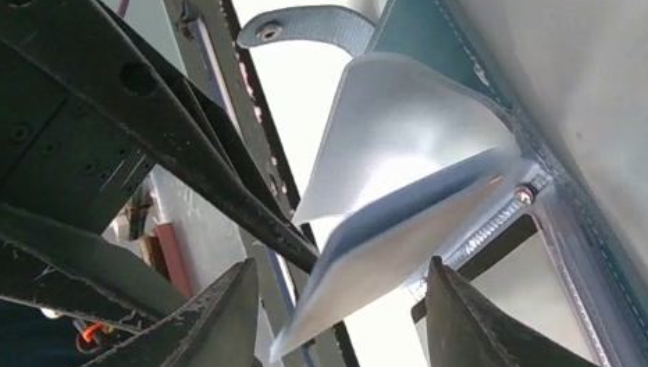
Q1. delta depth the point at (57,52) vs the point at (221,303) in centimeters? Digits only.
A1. 2.9

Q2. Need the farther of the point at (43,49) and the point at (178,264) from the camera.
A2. point at (178,264)

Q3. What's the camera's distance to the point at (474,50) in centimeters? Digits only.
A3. 16.6

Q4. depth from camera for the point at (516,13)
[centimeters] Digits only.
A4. 15.5

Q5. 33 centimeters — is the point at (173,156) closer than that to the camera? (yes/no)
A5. yes

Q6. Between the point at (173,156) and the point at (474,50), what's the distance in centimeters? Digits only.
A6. 8.7

